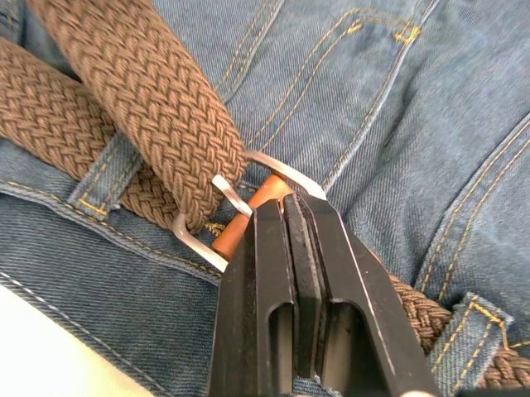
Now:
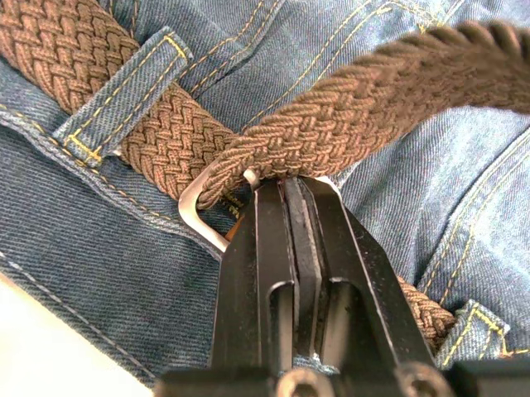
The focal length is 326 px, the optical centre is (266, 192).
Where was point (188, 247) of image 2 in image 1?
[189, 277]
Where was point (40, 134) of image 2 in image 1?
[58, 203]
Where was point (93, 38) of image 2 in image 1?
[90, 120]
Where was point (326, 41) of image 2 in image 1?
[298, 72]
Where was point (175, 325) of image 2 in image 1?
[179, 345]
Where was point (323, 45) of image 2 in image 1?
[296, 76]
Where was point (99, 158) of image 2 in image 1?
[105, 213]
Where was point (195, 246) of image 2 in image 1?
[195, 276]
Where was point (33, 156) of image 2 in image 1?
[59, 220]
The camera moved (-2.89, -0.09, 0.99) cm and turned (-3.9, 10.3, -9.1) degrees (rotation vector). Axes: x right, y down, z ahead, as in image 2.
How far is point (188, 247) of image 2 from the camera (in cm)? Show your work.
Same point in image 1: (189, 277)
Lens distortion: small
With the camera's turn undone = (189, 277) rotated by (3.9, -10.3, 9.1) degrees = (114, 240)
Disparity in x = 114 - 188 = -74 px
Pixels from centre = 114 - 266 = -152 px
Depth = (focal length × move right - pixels from centre × move ahead) / disparity = (326 × (-2.89) - (-152) × 0.99) / (-74) = (-942.14 - (-150.48)) / (-74) = -791.66 / (-74) = 10.7 cm
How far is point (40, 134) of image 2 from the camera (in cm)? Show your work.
Same point in image 1: (58, 203)
Lens distortion: small
With the camera's turn undone = (58, 203) rotated by (3.9, -10.3, 9.1) degrees = (-34, 138)
Disparity in x = -34 - 40 = -74 px
Pixels from centre = -34 - 266 = -300 px
Depth = (focal length × move right - pixels from centre × move ahead) / disparity = (326 × (-2.89) - (-300) × 0.99) / (-74) = (-942.14 - (-297)) / (-74) = -645.14 / (-74) = 8.7 cm
